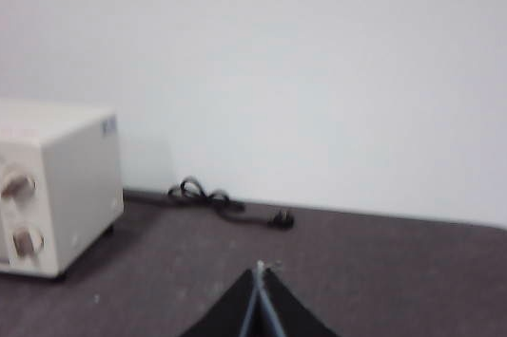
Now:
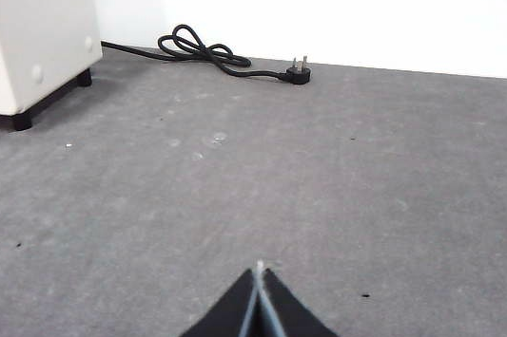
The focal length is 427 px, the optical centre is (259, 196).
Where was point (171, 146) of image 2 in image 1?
[179, 298]
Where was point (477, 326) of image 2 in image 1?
out of view
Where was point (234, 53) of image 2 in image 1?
[230, 199]
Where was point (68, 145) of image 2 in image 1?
[96, 298]
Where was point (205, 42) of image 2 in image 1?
[207, 192]
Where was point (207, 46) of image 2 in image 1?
[208, 195]
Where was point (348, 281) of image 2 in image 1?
out of view
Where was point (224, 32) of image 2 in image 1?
[222, 182]
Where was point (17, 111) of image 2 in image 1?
[59, 273]
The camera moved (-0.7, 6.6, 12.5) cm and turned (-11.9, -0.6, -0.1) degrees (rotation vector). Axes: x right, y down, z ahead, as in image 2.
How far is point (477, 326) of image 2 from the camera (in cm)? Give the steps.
Same point in image 1: out of view, so can't triangulate
Depth: about 27.2 cm
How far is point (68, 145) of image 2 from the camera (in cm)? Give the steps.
Same point in image 1: (96, 298)
Lens distortion: small
Without the rotation = (96, 298) rotated by (11.9, 0.6, 0.1) degrees = (105, 207)
Parallax in y = 207 - 145 = 62 px
Pixels from centre = 207 - 196 = 11 px
Depth = (focal length * move down - pixels from centre * move ahead) / parallax = (427 * 6.6 - 11 * 12.5) / 62 = (2818.2 - 137.5) / 62 = 2680.7 / 62 = 43.2 cm
